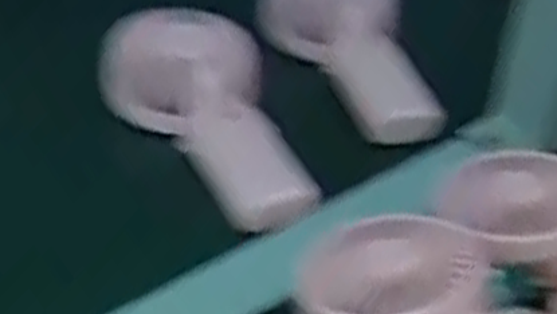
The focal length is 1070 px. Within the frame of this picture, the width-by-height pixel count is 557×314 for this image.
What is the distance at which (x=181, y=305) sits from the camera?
1.741 ft

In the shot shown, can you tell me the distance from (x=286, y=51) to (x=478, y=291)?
28.8 centimetres

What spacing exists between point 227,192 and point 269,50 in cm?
17.1

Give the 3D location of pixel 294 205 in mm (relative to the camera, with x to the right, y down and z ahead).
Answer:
(9, 27, 579)

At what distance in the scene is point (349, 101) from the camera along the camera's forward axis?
27.45 inches

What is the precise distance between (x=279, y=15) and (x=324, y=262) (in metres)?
0.275

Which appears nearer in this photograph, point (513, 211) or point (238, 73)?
point (513, 211)

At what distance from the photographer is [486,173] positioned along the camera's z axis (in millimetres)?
597

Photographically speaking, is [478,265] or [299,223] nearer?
[478,265]

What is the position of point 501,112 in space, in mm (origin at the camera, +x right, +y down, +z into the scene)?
(153, -31, 732)

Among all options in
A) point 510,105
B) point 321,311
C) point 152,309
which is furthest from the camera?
point 510,105

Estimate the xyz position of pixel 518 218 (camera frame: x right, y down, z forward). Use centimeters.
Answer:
(13.2, 3.3, 58.1)

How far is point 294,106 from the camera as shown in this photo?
0.716m

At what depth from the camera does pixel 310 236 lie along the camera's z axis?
536 millimetres

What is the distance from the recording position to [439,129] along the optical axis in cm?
66.2

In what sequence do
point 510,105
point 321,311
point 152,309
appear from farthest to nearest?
1. point 510,105
2. point 152,309
3. point 321,311

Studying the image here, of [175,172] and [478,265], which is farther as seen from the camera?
[175,172]

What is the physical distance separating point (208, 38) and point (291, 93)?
0.337 ft

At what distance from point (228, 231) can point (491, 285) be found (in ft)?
0.516

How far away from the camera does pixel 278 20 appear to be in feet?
2.414

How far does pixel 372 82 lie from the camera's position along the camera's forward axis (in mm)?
684

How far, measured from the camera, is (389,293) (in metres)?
0.470

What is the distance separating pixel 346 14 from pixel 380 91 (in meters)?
0.060
